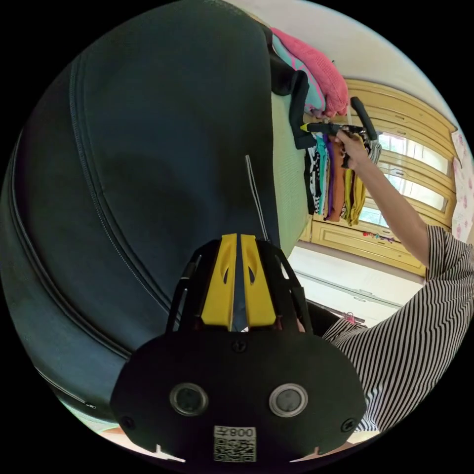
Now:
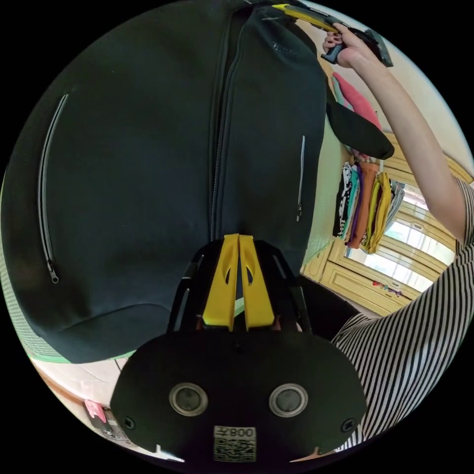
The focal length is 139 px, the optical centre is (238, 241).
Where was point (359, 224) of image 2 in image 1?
[336, 198]
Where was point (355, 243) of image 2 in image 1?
[334, 217]
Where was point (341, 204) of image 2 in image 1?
[312, 180]
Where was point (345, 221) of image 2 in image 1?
[319, 198]
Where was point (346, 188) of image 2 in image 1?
[313, 161]
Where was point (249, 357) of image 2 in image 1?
on the gripper
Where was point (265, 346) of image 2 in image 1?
on the gripper
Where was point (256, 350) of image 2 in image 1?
on the gripper
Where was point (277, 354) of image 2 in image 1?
on the gripper
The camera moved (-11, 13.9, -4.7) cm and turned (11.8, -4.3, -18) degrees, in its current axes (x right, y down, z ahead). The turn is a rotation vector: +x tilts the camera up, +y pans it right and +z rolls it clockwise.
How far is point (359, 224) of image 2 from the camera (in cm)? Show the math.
Match in image 1: (336, 198)
Lens distortion: too large to triangulate
Estimated depth ≈ 51.6 cm
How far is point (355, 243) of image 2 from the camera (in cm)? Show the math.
Match in image 1: (334, 217)
Lens distortion: too large to triangulate
Estimated depth ≈ 56.4 cm
